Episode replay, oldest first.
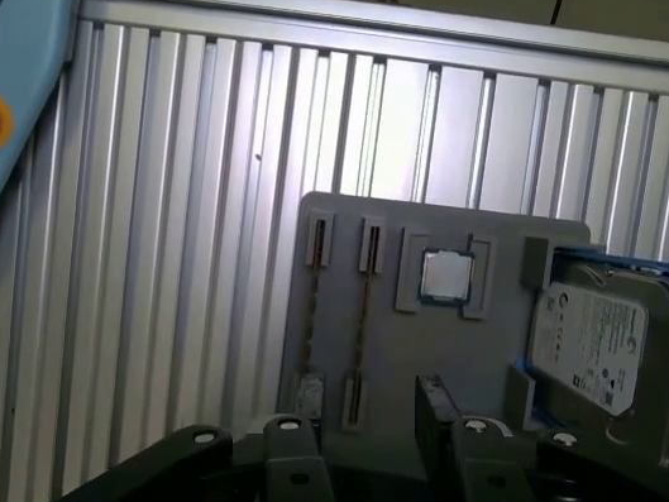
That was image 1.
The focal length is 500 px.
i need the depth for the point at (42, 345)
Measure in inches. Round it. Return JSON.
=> {"result_in": 14}
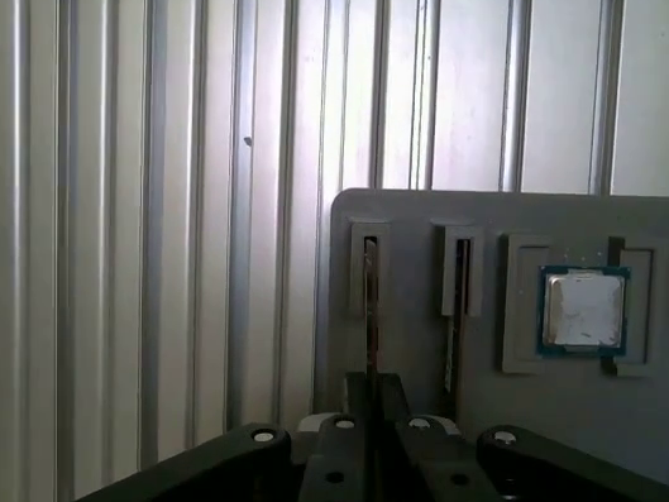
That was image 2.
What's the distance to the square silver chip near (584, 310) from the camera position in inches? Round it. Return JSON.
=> {"result_in": 8}
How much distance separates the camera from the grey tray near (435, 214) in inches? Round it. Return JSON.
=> {"result_in": 8}
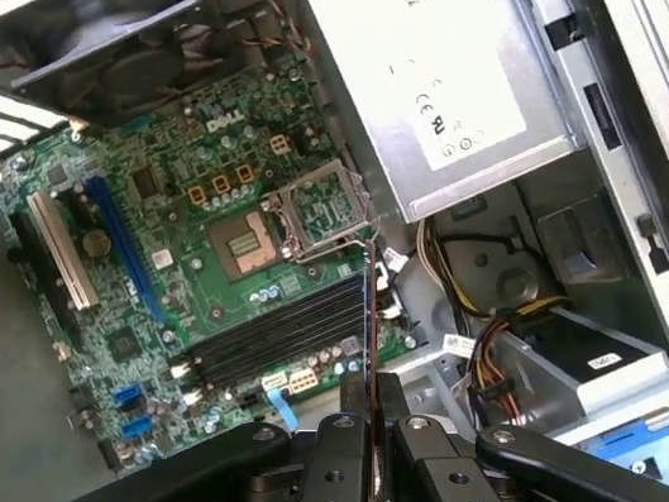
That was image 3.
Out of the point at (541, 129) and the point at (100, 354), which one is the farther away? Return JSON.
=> {"result": "point at (100, 354)"}
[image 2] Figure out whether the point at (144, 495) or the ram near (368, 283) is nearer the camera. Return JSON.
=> {"result": "point at (144, 495)"}
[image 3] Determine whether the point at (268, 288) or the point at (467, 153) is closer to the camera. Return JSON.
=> {"result": "point at (467, 153)"}
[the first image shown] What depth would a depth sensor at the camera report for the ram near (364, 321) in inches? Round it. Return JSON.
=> {"result_in": 14}
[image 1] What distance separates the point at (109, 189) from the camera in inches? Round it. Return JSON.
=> {"result_in": 14}
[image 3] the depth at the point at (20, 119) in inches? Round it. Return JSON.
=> {"result_in": 13}
